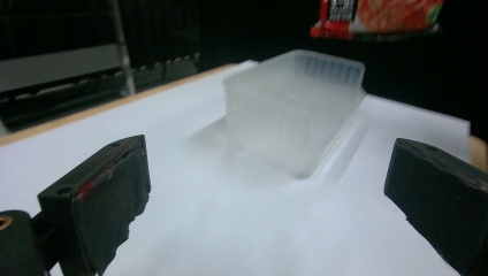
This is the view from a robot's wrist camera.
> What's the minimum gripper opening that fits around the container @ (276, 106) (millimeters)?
Looks like 156 millimeters.
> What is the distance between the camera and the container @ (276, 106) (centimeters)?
Approximately 27.2 centimeters.
